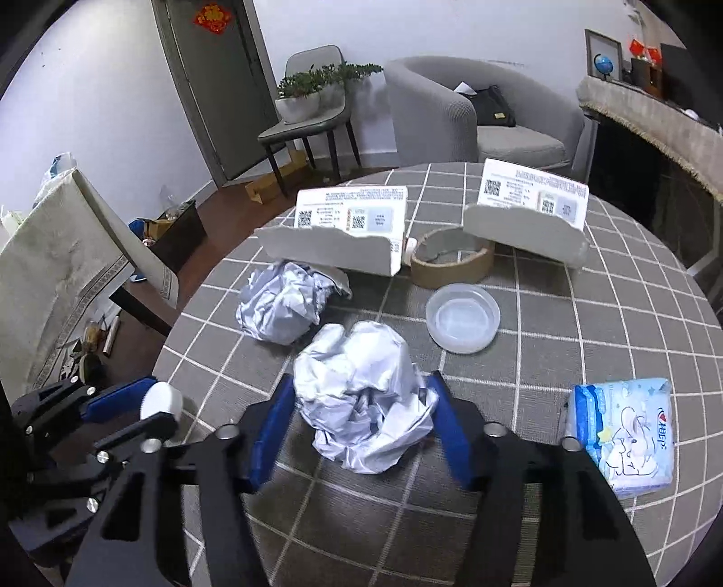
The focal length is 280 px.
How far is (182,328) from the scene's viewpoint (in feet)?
0.601

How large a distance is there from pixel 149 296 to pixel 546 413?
1620mm

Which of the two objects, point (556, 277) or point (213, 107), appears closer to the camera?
point (556, 277)

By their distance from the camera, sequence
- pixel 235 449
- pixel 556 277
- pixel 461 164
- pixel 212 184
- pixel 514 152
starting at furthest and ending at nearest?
pixel 212 184
pixel 514 152
pixel 461 164
pixel 556 277
pixel 235 449

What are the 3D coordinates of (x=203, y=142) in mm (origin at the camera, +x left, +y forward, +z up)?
(1277, 1693, 1305)

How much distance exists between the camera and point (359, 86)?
3.849 ft

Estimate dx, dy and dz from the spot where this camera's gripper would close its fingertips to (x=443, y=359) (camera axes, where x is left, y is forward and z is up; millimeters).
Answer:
(-41, 5, 9)

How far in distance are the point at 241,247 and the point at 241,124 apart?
95.80 inches

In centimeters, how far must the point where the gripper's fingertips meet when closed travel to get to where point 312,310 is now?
4.2

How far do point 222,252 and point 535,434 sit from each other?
1.421 meters

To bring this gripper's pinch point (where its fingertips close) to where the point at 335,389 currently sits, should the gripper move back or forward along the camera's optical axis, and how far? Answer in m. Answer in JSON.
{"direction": "back", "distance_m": 0.033}

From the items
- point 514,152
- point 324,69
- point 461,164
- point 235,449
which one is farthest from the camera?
point 324,69

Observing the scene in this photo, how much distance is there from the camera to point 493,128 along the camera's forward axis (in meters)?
0.846

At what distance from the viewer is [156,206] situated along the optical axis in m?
1.484

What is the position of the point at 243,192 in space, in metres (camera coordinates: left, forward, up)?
(0.844, 1.755, 0.804)

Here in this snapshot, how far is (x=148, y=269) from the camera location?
0.489 meters

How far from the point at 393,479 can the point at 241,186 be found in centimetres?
223.6

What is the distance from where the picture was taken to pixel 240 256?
228 mm

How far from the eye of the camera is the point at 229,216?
1531 mm

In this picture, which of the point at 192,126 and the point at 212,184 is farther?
the point at 212,184

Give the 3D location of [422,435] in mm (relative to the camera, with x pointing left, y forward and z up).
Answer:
(-23, 95, -49)

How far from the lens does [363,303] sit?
168 millimetres

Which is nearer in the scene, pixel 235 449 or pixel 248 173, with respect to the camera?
pixel 235 449

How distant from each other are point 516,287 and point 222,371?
189 mm

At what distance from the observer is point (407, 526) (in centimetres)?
8.5

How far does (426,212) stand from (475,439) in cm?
19.1

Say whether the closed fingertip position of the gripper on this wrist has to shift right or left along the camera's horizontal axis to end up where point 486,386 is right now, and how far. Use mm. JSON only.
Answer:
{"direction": "right", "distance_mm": 59}
